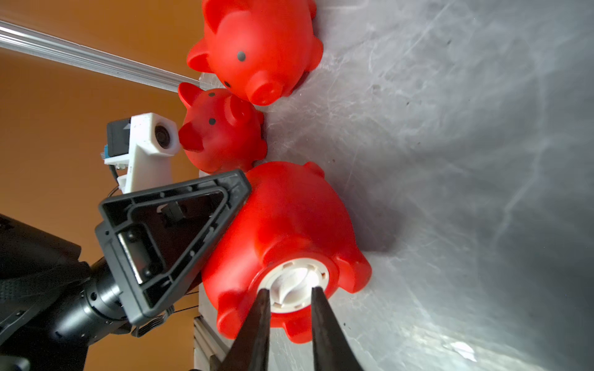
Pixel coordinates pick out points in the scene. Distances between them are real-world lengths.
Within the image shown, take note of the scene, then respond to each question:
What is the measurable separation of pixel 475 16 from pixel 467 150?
0.07 metres

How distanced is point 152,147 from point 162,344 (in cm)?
65.1

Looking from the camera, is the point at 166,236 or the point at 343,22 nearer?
the point at 166,236

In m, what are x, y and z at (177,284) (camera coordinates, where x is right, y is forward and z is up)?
(-0.061, 0.112, -0.052)

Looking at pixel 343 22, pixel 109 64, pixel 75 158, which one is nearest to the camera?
pixel 343 22

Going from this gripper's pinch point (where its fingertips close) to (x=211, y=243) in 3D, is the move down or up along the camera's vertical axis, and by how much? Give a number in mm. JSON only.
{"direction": "up", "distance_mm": 18}

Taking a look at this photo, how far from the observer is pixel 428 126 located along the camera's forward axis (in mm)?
127

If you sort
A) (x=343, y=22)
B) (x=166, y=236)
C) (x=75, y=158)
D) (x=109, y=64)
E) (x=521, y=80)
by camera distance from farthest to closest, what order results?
(x=109, y=64)
(x=75, y=158)
(x=343, y=22)
(x=166, y=236)
(x=521, y=80)

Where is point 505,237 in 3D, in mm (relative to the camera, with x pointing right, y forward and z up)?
(101, 98, -25)

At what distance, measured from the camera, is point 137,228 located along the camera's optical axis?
4.68 inches

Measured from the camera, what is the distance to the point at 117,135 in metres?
0.18

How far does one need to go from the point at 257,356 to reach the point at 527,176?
0.428 ft

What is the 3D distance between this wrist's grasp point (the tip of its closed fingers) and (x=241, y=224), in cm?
4.7

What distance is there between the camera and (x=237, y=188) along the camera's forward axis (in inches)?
4.83

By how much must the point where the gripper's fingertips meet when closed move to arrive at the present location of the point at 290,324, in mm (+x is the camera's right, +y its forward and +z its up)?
(-1, 36, -33)

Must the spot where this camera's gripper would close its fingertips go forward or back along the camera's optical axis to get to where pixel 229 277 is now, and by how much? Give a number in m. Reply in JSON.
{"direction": "forward", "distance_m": 0.021}

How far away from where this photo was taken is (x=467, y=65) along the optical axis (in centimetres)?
11.2

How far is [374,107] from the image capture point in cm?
15.8

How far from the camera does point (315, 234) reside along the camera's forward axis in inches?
4.46

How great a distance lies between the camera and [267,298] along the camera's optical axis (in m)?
0.09

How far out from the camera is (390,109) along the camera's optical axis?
147 millimetres

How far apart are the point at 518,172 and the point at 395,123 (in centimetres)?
6.7

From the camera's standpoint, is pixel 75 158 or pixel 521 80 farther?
pixel 75 158

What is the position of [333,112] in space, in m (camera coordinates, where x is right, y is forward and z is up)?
(0.040, 0.193, 0.059)

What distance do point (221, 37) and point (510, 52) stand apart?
0.594 feet

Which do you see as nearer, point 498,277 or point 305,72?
point 498,277

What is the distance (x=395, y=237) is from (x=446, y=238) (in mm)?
30
